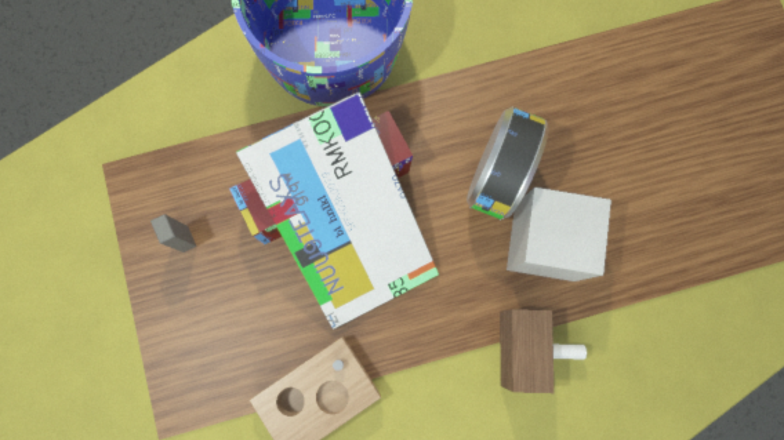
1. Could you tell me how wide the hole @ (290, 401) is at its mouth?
around 2.2 cm
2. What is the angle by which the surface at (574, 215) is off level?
around 0°
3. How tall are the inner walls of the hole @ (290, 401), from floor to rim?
around 2.0 cm
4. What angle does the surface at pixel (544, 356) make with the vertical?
around 90°
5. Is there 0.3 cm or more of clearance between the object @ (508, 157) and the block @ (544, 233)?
yes
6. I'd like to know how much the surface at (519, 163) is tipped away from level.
around 15°
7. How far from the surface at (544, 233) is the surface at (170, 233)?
around 28.4 cm
